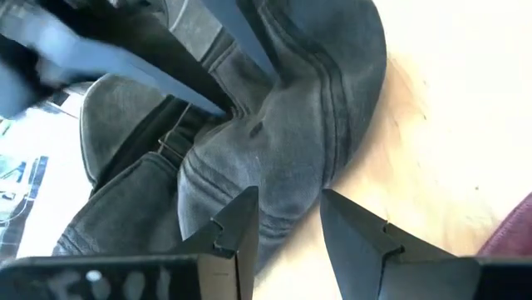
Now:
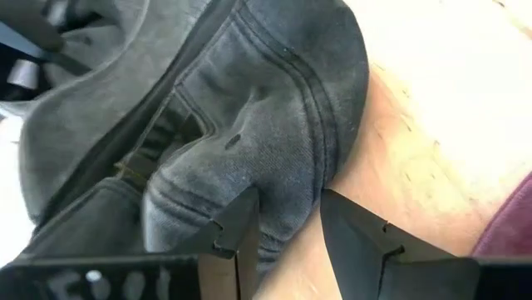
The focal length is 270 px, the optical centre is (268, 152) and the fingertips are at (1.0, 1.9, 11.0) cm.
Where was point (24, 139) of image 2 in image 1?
[84, 115]
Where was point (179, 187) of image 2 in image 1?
[208, 165]
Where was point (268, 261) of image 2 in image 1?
[278, 237]
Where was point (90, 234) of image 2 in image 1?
[135, 199]
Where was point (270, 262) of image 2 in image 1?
[281, 237]
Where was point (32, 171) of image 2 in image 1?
[90, 142]
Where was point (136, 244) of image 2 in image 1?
[171, 210]
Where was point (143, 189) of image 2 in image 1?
[179, 164]
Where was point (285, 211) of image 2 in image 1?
[295, 194]
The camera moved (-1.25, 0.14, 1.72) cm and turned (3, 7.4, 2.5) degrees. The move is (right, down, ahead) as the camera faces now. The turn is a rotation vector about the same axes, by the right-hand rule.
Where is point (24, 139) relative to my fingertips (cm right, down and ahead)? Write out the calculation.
Match in image 1: (84, 115)
Lens distortion: small
Without the rotation = (84, 115) rotated by (-3, -7.4, -2.5) degrees = (28, 136)
Parallax in x = 28 - 24 = 4 px, too small to triangulate
Depth ≈ 15.9 cm
Right of the camera ≈ -14.6 cm
Down from the camera ≈ -0.8 cm
Offset = (right, down, depth) - fingertips = (-14.6, -0.8, 15.9) - (1.0, 1.9, 11.0) = (-15.6, -2.7, 4.9) cm
Would the fingertips close on that exact spot? no
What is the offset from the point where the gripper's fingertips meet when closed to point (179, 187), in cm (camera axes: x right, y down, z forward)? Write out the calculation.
Match in image 1: (208, 165)
Lens distortion: small
Without the rotation = (208, 165) rotated by (-3, -7.4, -2.5) degrees = (171, 184)
Parallax in x = 171 - 179 = -8 px, too small to triangulate
Depth ≈ 11.3 cm
Right of the camera = (x - centre x) × depth / focal length = (179 - 268) × 11.3 / 270 = -3.7 cm
Down from the camera = (y - centre y) × depth / focal length = (187 - 152) × 11.3 / 270 = 1.5 cm
Offset = (right, down, depth) - fingertips = (-3.7, 1.5, 11.3) - (1.0, 1.9, 11.0) = (-4.7, -0.4, 0.3) cm
Would the fingertips close on that exact spot? maybe
